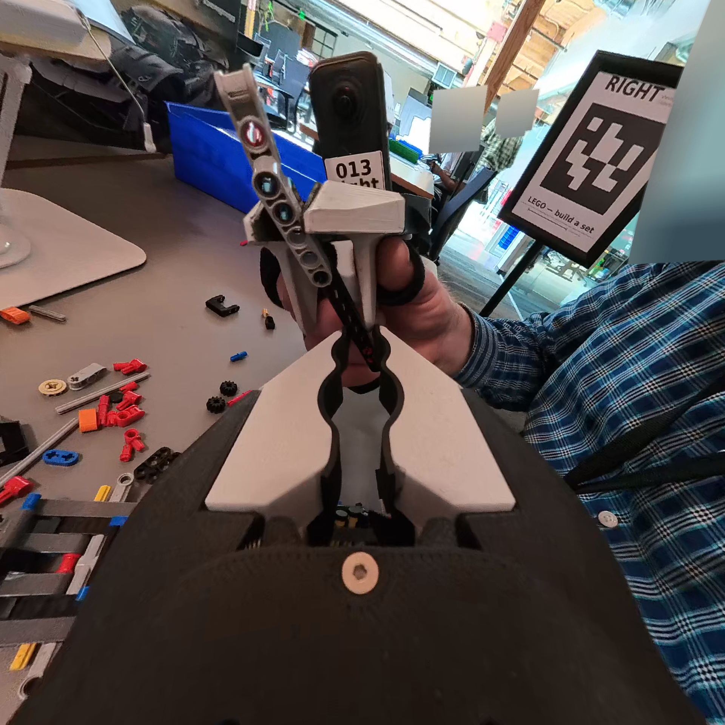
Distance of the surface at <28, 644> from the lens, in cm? Maybe 12 cm.
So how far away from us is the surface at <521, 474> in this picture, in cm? About 7 cm.
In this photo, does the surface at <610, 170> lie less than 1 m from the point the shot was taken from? Yes
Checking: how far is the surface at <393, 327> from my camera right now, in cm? The camera is 22 cm from the surface at <393, 327>.
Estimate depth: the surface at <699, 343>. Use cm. Approximately 21 cm.
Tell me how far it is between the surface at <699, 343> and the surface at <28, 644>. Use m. My estimate is 0.40 m.
